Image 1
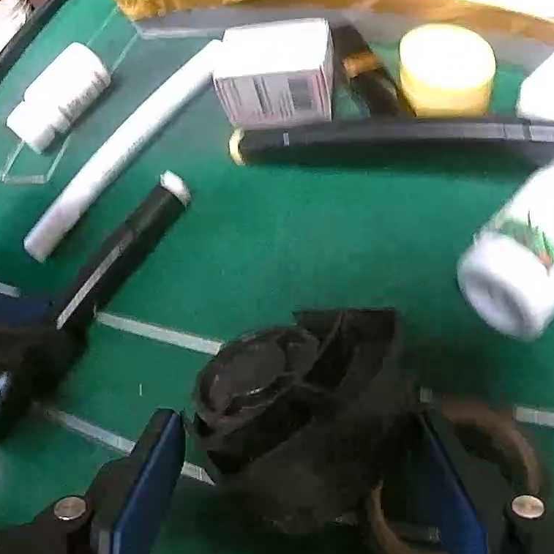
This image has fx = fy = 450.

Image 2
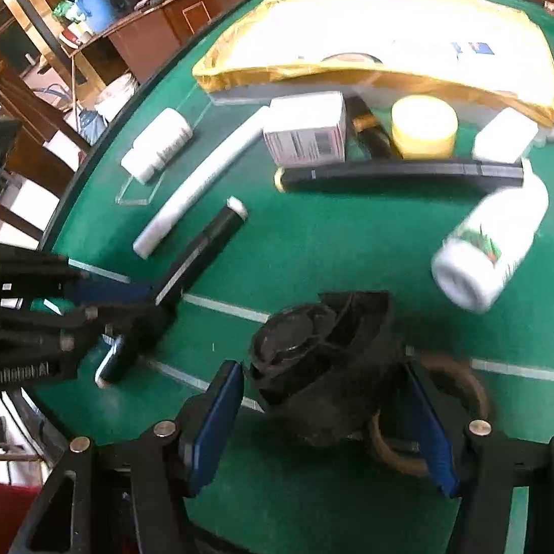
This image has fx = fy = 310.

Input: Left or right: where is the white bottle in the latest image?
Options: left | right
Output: right
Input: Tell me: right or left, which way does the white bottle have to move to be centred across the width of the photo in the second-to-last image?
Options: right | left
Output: left
